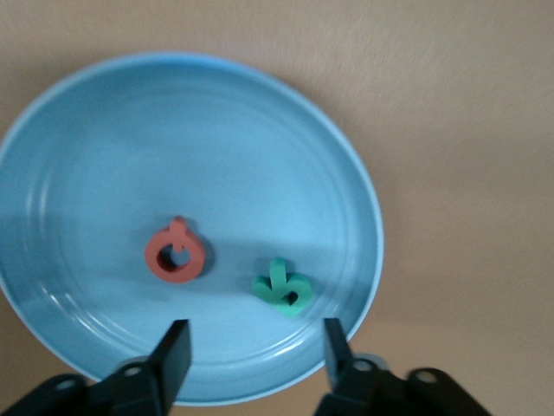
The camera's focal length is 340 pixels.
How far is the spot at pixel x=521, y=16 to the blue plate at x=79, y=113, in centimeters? 21.1 cm.
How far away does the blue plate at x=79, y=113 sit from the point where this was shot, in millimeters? 151 mm.
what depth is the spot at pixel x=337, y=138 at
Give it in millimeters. 149 mm.
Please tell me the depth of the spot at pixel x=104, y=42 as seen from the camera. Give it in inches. 6.1 in.
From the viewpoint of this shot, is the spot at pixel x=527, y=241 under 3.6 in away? No.
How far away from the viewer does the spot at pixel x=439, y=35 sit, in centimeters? 15.8 cm.
